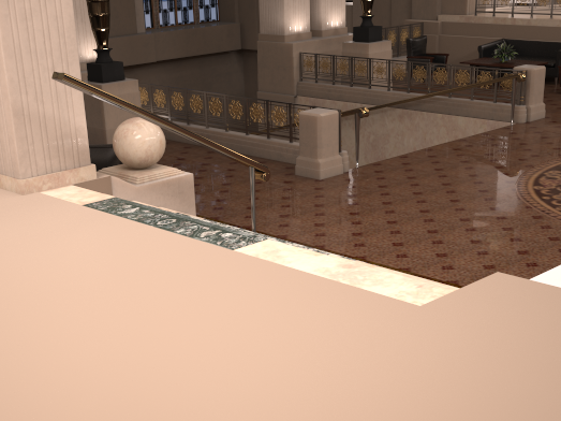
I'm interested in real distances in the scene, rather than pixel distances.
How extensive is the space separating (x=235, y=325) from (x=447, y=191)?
6858mm

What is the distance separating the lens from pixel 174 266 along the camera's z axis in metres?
6.06

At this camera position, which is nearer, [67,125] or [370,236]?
[67,125]

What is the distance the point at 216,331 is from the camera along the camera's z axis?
16.4ft

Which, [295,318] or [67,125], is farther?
[67,125]

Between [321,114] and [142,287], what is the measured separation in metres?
6.76

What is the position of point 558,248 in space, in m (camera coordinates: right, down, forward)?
(2.70, 0.37, 9.28)

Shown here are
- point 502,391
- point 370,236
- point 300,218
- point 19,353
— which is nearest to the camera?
point 502,391

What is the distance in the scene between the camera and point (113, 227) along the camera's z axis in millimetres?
6978

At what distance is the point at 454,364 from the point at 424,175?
794cm

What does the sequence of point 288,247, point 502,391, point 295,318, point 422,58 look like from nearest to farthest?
point 502,391 < point 295,318 < point 288,247 < point 422,58

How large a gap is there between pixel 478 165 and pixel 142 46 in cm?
1345

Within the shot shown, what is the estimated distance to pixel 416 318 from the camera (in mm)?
5098

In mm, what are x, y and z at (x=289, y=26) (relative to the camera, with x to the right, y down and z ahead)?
(159, -3460, 18840)

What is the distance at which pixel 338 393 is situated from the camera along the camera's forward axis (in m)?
4.24

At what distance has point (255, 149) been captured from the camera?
13.7m

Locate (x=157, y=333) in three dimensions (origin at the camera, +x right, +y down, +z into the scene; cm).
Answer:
(-66, 65, 500)

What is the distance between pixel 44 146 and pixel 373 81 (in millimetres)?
11110

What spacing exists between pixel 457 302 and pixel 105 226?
2.87 metres

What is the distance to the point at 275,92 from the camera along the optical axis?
1919 centimetres

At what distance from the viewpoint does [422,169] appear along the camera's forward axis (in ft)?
41.5

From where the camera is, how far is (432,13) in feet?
72.3

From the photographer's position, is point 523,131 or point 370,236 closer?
point 370,236
